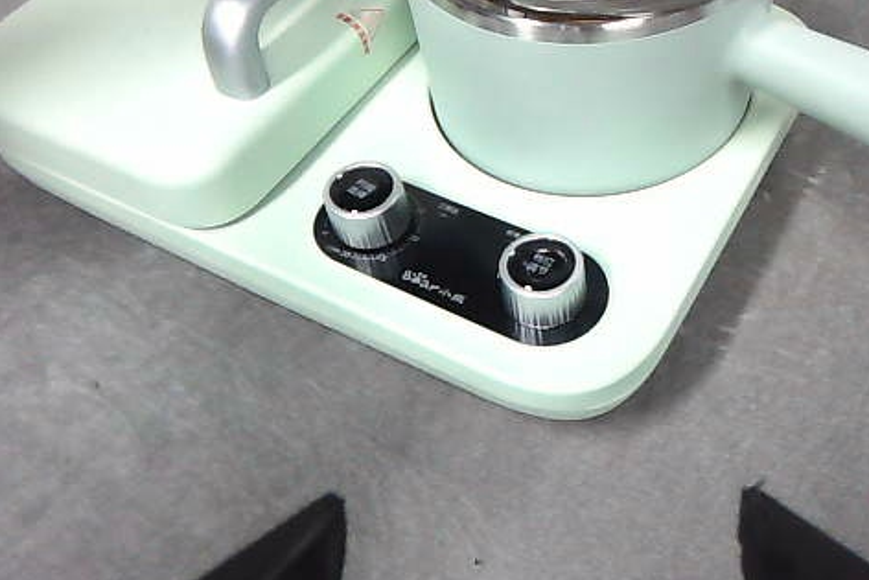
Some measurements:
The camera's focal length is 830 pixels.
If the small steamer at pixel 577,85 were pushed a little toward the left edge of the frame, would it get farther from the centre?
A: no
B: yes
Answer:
A
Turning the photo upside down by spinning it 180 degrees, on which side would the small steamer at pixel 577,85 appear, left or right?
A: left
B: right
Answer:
A
